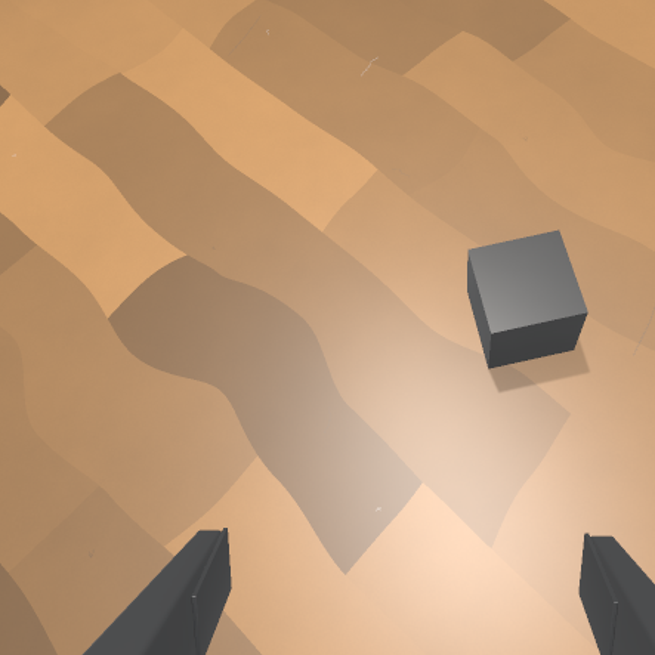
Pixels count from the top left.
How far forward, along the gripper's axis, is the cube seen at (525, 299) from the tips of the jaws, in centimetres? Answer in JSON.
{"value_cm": 9.7}
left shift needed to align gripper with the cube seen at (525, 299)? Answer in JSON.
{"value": false}
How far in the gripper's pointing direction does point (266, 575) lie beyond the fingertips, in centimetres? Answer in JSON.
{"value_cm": 7.2}
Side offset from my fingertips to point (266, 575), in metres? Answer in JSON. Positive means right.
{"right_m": -0.046}
